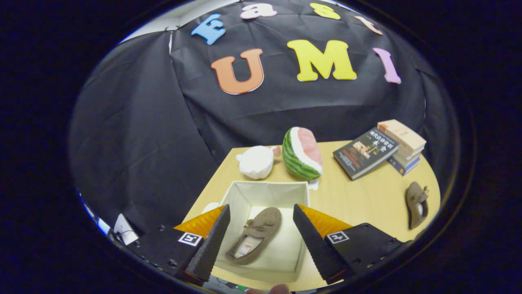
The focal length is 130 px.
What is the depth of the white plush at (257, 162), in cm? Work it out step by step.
Physical size ≈ 13.5 cm
Edges: (239, 162), (273, 162)
Size in pixels = 273 - 239 = 34 px
Depth = focal length × physical size / size in pixels = 130 × 13.5 / 34 = 51.6 cm
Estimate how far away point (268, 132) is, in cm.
81.8
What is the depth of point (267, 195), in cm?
33.9
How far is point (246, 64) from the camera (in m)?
0.602
